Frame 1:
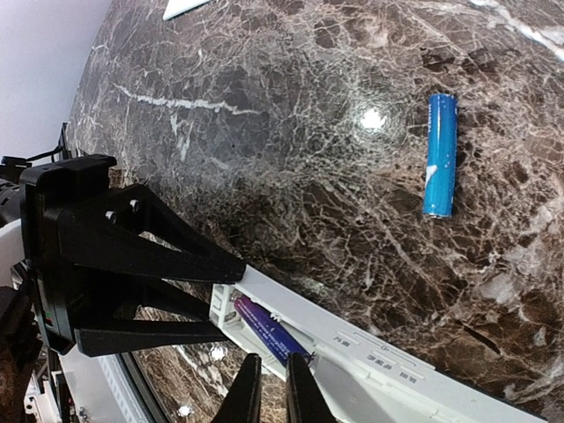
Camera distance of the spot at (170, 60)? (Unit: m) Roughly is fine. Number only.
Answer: 0.22
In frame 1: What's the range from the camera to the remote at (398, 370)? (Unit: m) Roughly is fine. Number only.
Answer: 0.09
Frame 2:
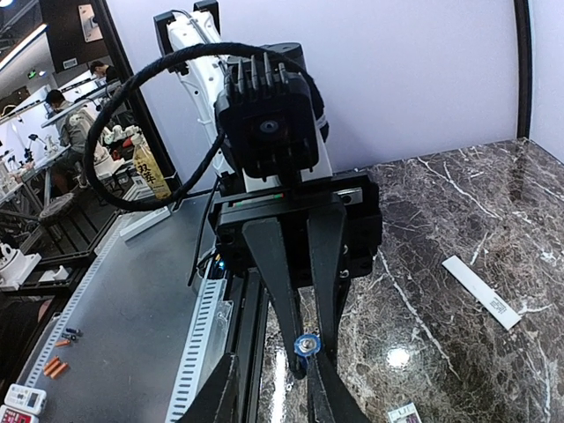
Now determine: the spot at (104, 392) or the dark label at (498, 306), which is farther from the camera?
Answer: spot at (104, 392)
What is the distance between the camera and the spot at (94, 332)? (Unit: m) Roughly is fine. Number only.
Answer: 0.48
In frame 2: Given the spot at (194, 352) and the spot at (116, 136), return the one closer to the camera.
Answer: spot at (194, 352)
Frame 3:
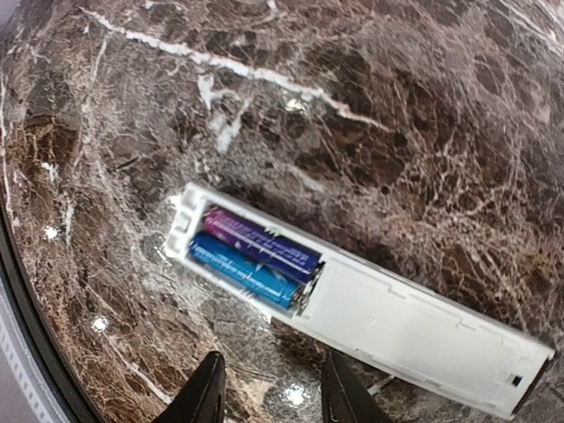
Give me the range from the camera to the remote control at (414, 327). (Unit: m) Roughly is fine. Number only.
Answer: 0.08
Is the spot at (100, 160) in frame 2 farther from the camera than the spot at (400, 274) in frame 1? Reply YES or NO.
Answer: YES
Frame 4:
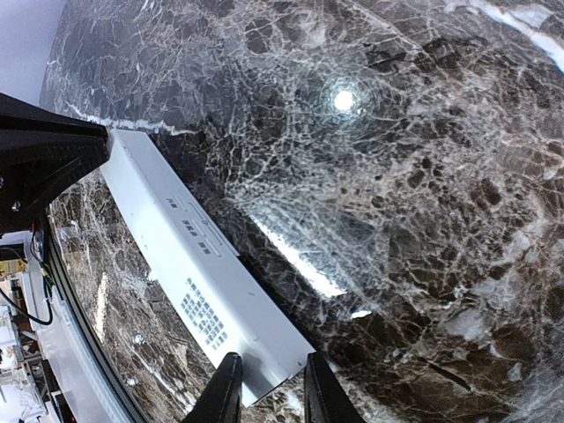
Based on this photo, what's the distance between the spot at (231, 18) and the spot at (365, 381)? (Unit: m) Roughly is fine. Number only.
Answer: 0.16
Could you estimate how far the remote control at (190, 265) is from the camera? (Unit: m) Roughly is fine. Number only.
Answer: 0.10
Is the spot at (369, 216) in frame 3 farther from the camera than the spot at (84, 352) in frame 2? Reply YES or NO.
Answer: NO
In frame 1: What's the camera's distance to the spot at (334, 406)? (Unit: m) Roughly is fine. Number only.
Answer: 0.09
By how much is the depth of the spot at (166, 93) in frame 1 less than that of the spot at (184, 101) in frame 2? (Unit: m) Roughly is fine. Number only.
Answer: 0.47
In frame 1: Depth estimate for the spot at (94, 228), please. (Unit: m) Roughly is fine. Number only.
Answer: 0.10
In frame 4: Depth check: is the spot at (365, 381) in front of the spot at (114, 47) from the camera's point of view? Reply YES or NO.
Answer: YES
